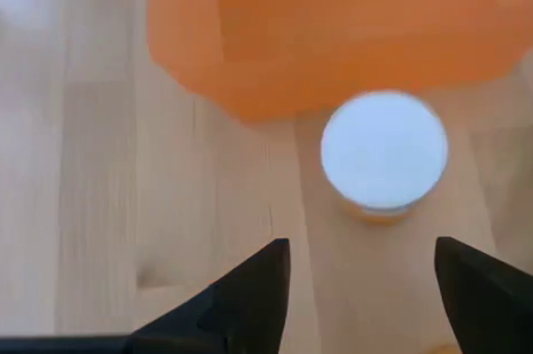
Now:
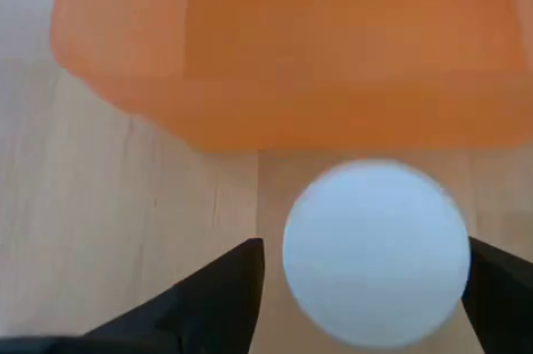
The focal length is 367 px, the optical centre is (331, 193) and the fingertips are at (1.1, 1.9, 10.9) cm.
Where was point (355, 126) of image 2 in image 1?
[364, 80]
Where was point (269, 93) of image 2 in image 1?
[298, 63]
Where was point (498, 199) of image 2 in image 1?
[488, 120]
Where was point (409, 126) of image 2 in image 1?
[405, 72]
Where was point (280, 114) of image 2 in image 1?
[306, 79]
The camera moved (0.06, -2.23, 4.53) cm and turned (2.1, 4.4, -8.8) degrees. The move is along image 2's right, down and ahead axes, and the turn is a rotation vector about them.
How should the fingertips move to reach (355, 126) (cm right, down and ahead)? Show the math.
Same point in image 1: (364, 80)
Lens distortion: small
With the camera's turn undone = (364, 80) rotated by (-2.1, -4.4, 8.8) degrees = (351, 99)
Parallax in y = 99 - 126 = -27 px
Pixels from centre = 99 - 193 = -94 px
Depth = (focal length * move down - pixels from centre * move ahead) / parallax = (367 * (-2.23) - (-94) * 4.53) / (-27) = (-818.41 - (-425.82)) / (-27) = -392.59 / (-27) = 14.5 cm
Right of the camera = (x - centre x) * depth / focal length = (355 - 331) * 14.5 / 367 = 0.9 cm
Down from the camera = (y - centre y) * depth / focal length = (126 - 193) * 14.5 / 367 = -2.6 cm
Offset = (right, down, depth) - fingertips = (0.9, -2.6, 14.5) - (1.1, 1.9, 10.9) = (-0.2, -4.5, 3.6) cm
Between the fingers? no
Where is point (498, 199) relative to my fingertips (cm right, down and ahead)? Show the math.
Same point in image 1: (488, 120)
Lens distortion: small
With the camera's turn undone = (488, 120) rotated by (-2.1, -4.4, 8.8) degrees = (463, 158)
Parallax in y = 158 - 199 = -41 px
Pixels from centre = 158 - 193 = -35 px
Depth = (focal length * move down - pixels from centre * move ahead) / parallax = (367 * (-2.23) - (-35) * 4.53) / (-41) = (-818.41 - (-158.55)) / (-41) = -659.86 / (-41) = 16.1 cm
Right of the camera = (x - centre x) * depth / focal length = (498 - 331) * 16.1 / 367 = 7.3 cm
Down from the camera = (y - centre y) * depth / focal length = (199 - 193) * 16.1 / 367 = 0.3 cm
Offset = (right, down, depth) - fingertips = (7.3, 0.3, 16.1) - (1.1, 1.9, 10.9) = (6.2, -1.6, 5.2) cm
Between the fingers? no
